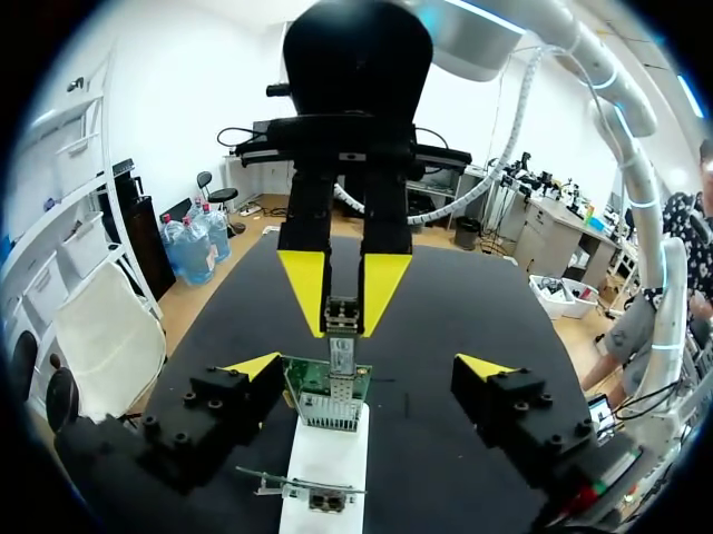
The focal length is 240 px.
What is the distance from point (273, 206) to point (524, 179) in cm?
275.5

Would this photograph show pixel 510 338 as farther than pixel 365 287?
Yes

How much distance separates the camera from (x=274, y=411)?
0.23m

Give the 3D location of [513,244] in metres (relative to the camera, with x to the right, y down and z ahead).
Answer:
(1.458, -0.279, 2.009)

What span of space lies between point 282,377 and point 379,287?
0.07 meters

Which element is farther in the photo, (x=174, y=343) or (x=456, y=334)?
(x=174, y=343)

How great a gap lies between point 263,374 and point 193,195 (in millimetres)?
2555

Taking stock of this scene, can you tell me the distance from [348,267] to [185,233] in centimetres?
146.0

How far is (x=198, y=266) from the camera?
1.39 metres

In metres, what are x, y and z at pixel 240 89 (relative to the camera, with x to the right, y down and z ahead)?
(-1.516, -2.180, 1.837)

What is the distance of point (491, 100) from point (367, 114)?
3.06 metres

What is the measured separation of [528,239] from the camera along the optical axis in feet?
5.32

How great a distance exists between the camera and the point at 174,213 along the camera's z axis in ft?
5.13

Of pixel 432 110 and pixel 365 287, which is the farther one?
pixel 432 110

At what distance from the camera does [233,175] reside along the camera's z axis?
2.33m

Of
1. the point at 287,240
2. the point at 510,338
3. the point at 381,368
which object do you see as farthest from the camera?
the point at 510,338

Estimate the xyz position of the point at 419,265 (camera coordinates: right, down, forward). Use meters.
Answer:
(0.115, -0.015, 0.510)

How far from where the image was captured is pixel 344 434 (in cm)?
21.0

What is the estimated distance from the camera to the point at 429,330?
0.36 m

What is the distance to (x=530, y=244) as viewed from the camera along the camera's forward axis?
1.59 m

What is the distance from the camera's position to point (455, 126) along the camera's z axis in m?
2.22

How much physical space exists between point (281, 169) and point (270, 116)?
0.80 m

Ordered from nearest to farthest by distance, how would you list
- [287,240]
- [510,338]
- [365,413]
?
1. [287,240]
2. [365,413]
3. [510,338]
